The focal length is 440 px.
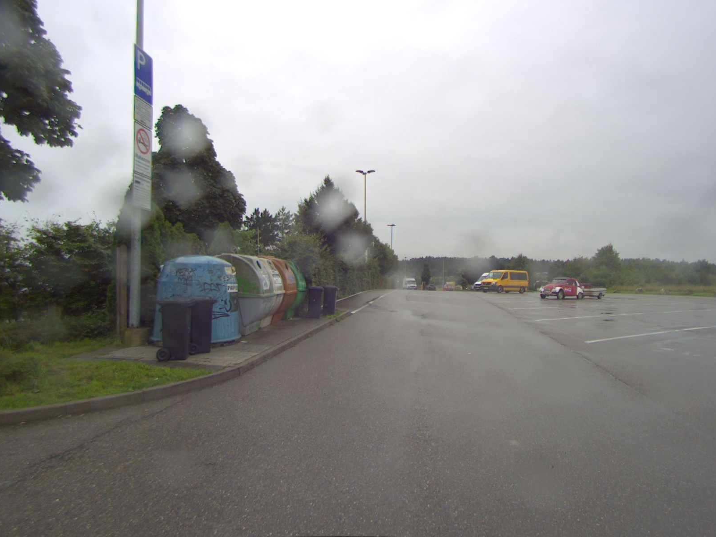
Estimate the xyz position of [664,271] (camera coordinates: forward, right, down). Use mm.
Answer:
(81458, 55371, 560)

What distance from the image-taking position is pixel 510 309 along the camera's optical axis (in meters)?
17.8

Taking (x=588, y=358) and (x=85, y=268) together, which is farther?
(x=85, y=268)

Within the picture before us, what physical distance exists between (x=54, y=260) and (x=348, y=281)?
759 inches

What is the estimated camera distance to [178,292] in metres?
7.68

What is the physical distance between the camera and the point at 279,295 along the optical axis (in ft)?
36.8

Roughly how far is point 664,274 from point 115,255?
9398cm

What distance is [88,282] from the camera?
1111 cm

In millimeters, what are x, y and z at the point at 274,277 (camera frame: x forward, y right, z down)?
(10690, -2049, 201)

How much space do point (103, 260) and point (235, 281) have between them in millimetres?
3421

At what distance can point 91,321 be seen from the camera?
9.00m

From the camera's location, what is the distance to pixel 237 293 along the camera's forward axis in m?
9.13

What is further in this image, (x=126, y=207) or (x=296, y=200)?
(x=296, y=200)

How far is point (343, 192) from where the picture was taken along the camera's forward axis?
2470 cm

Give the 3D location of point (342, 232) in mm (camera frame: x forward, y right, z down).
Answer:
(24095, -911, -1923)

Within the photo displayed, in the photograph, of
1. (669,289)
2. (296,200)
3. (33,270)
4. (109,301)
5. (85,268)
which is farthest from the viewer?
(669,289)

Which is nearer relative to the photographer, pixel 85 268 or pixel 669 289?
pixel 85 268

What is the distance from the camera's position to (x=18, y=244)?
10151 mm

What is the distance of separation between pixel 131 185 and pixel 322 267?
12208mm

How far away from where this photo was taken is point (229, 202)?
15794 mm

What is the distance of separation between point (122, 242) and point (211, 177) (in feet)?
25.5

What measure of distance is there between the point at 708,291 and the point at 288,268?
46.7 m

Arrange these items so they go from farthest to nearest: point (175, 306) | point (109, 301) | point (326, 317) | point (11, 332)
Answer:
point (326, 317), point (109, 301), point (11, 332), point (175, 306)
